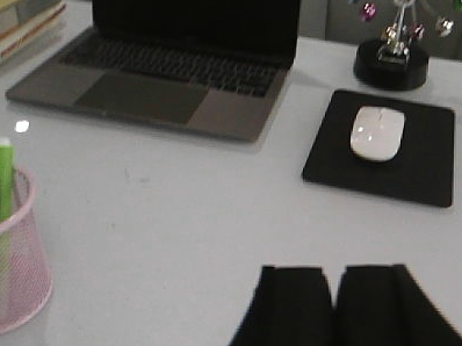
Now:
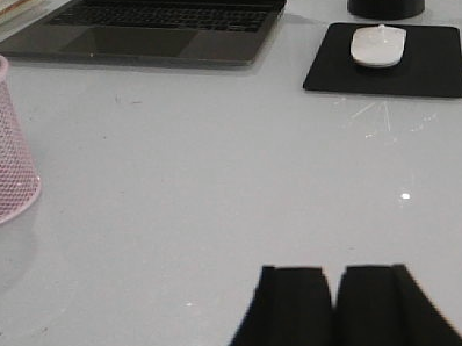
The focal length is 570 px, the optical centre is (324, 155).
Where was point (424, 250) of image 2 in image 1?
out of view
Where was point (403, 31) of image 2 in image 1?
[402, 118]
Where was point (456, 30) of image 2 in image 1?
[452, 114]
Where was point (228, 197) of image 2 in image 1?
[223, 314]
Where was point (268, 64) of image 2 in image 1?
[272, 139]
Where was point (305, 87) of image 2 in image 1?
[304, 176]
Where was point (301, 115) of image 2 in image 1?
[297, 213]
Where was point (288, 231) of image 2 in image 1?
out of view
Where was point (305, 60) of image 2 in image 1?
[307, 138]
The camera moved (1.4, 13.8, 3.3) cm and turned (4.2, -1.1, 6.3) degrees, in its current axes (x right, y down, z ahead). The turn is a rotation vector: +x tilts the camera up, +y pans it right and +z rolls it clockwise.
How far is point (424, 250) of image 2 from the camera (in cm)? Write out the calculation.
In image 1: out of view, so can't triangulate
Estimated depth ≈ 37.1 cm
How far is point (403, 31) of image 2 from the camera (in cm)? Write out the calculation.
In image 1: (402, 118)
Lens distortion: small
With the camera's turn undone = (402, 118) rotated by (-4.2, 1.1, -6.3) degrees = (411, 151)
Shift in y = 151 - 31 = 120 px
Pixels from centre = 151 - 155 = -4 px
Depth = (focal length · move down - pixels from centre · move ahead) / shift = (570 · 13.8 - (-4) · 3.3) / 120 = (7866 - (-13.2)) / 120 = 7879.2 / 120 = 65.7 cm
